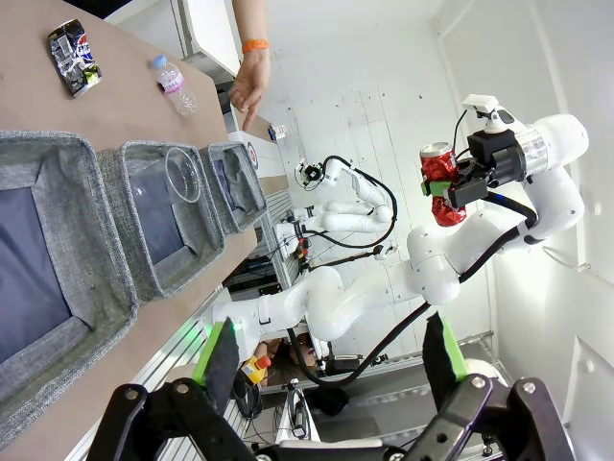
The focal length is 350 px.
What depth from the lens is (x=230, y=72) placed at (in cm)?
135.4

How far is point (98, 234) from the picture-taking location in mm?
347

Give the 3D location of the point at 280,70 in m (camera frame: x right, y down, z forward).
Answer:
(-0.313, -1.705, 3.345)

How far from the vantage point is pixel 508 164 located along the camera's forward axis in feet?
1.504

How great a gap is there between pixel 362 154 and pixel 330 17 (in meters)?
1.406

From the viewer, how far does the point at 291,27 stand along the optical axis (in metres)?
2.861

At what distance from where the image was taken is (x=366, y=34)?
3178 millimetres

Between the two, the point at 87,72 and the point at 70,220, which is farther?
the point at 87,72

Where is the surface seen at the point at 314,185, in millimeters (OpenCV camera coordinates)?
(20, -281, 1987)

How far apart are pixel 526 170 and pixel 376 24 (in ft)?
10.649

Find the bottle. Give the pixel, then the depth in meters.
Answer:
(176, 85), 0.688 meters

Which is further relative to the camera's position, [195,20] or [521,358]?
[521,358]

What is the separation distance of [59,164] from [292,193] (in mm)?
2902

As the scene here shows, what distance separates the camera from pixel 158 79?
678mm

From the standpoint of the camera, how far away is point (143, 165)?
0.556m

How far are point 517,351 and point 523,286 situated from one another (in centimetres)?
82.6

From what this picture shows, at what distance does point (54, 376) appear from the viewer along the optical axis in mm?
236
